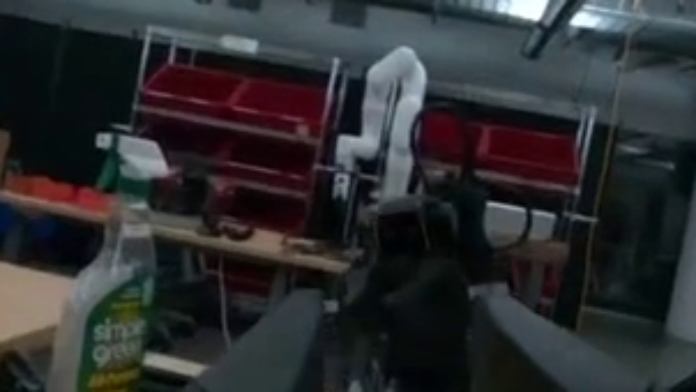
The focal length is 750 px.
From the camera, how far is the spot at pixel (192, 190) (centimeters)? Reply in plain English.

The distance from the camera to the spot at pixel (192, 190) is 320.2 centimeters.

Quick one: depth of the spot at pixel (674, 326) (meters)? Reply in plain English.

The spot at pixel (674, 326) appears at a camera distance of 4.775 meters.

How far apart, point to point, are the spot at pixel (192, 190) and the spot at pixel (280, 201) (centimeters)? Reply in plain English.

The distance from the spot at pixel (192, 190) to the spot at pixel (280, 201) is 75.4 centimeters.

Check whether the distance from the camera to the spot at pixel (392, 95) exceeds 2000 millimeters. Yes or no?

Yes

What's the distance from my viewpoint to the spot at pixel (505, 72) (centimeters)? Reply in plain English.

The spot at pixel (505, 72) sits 521.6 centimeters from the camera.

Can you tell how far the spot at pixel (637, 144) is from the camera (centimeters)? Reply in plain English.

The spot at pixel (637, 144) is at a depth of 497.5 centimeters.

